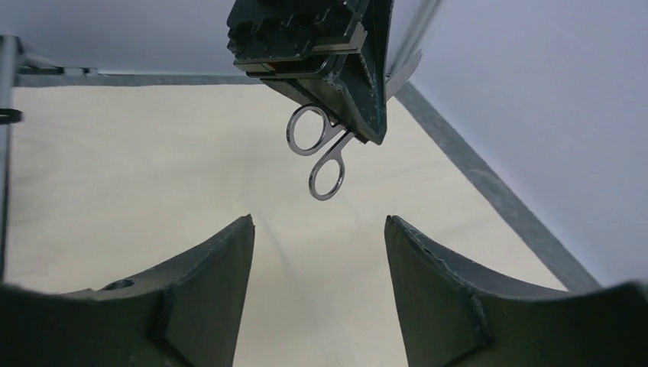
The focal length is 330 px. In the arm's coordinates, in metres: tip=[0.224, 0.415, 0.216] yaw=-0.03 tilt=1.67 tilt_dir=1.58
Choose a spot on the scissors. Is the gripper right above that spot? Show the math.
Scissors: pixel (332, 126)
Going straight down, the gripper lands at: (240, 358)
Error right in the image ≈ 0.004 m
Error up in the image ≈ 0.061 m
Image right, in the arm's axes = (cos(yaw), sin(yaw)) = (cos(-0.03), sin(-0.03)) = (1.000, -0.030)
Image up, in the arm's axes = (-sin(yaw), cos(yaw)) = (0.030, 1.000)
Move = error right × image right + error up × image up = 0.004 × (1.000, -0.030) + 0.061 × (0.030, 1.000) = (0.006, 0.061) m
Goal = tip + move = (0.224, 0.415) + (0.006, 0.061) = (0.230, 0.476) m
Distance to move = √(0.006² + 0.061²) = 0.061 m
Lined up (within 0.02 m)? 0.061 ≥ 0.02, so no
